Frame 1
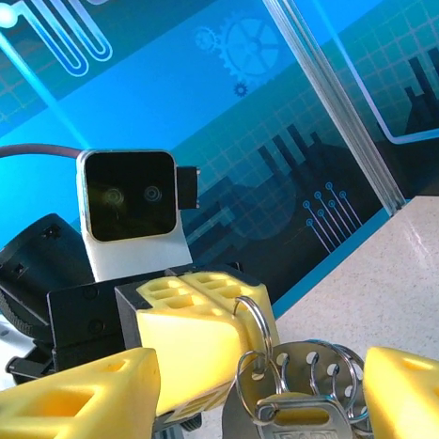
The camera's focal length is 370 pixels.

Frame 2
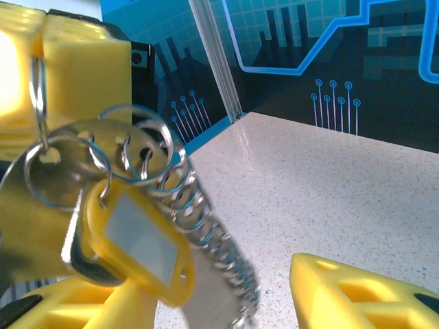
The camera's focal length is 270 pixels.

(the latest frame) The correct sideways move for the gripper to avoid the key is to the right.
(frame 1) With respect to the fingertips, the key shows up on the right side of the frame.
